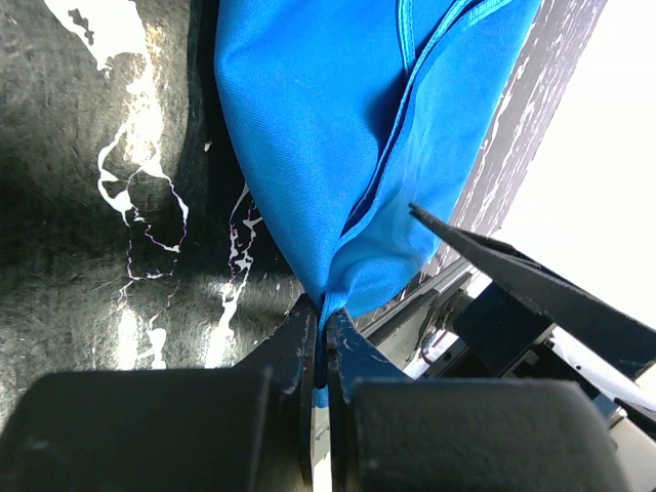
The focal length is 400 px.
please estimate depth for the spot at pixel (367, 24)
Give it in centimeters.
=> 15.3 cm
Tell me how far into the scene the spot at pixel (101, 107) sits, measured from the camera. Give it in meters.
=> 0.088 m
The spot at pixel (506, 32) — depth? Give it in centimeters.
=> 22.8 cm
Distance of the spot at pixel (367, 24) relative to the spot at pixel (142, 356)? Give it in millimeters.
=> 147 mm
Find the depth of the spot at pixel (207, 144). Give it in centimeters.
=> 11.7 cm
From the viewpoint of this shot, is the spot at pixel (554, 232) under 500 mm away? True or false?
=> false
